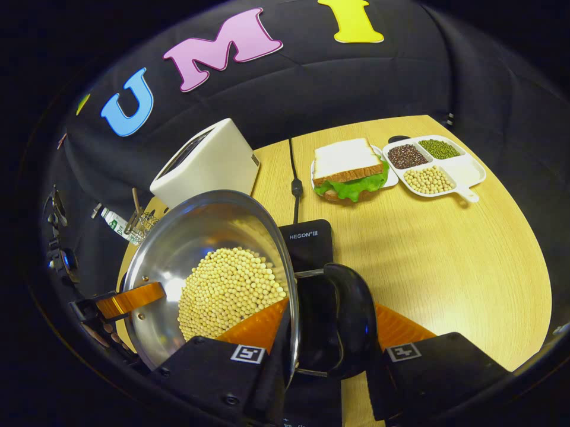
<question>Depth of the sandwich plate at column 349, row 169 from the viewer, in mm?</question>
<answer>Around 246 mm</answer>
<question>Estimate depth: the cooktop at column 310, row 243. Report lengths in mm.</question>
<answer>Around 202 mm</answer>
<question>Which lies at the greater depth: the spot at column 356, row 127 or the pot at column 198, row 232?</question>
<answer>The spot at column 356, row 127</answer>
<question>camera to the spot at column 375, row 100 longer than camera to the divided bean dish at column 435, row 166? Write 1 for yes and 0 for no.</question>
<answer>1</answer>
